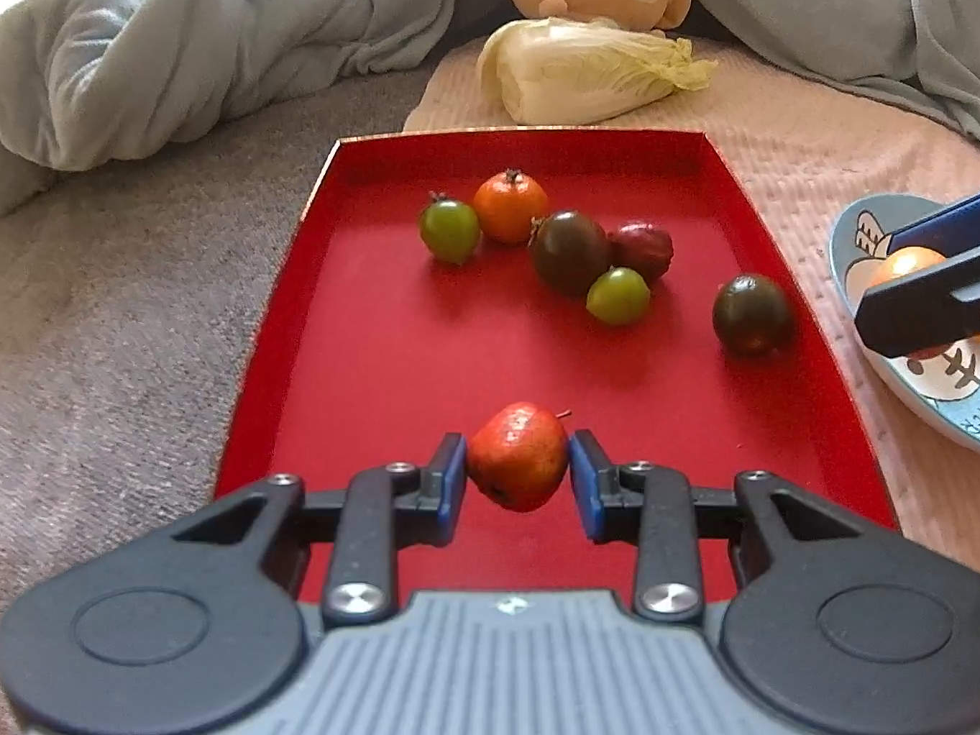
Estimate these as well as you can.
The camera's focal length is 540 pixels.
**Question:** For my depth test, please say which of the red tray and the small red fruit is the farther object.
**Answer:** the red tray

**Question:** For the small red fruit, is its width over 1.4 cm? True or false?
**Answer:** true

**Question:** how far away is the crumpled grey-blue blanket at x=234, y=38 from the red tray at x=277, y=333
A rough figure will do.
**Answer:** 33 cm

